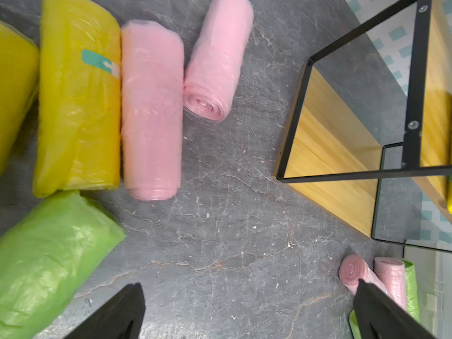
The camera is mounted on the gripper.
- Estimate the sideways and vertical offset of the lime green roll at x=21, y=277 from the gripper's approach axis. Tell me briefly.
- Move 13.4 cm to the left and 2.1 cm down.
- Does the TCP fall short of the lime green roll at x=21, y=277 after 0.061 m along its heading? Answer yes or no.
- no
